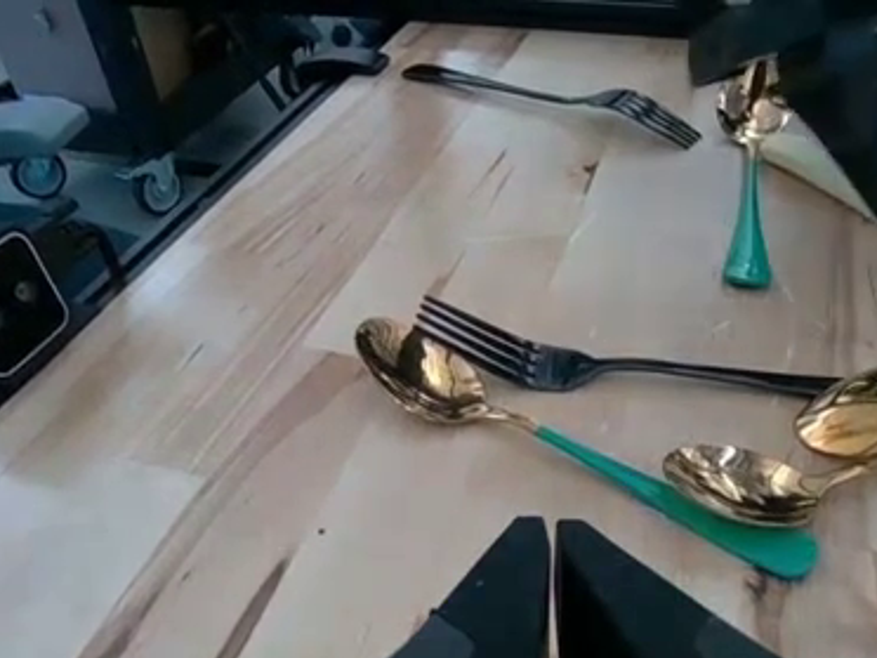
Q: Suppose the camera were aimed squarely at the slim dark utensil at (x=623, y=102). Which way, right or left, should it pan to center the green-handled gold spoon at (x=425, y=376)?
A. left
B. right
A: A. left
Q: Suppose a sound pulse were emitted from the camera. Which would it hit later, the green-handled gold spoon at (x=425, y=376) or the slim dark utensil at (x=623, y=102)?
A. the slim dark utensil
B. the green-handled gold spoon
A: A. the slim dark utensil
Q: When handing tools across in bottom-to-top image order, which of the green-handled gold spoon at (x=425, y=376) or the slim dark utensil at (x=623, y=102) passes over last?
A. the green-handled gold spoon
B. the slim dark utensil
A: B. the slim dark utensil
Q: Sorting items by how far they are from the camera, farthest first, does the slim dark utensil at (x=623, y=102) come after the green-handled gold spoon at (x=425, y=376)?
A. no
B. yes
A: A. no
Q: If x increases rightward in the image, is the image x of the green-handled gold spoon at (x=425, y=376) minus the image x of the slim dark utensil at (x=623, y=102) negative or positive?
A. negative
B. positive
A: A. negative
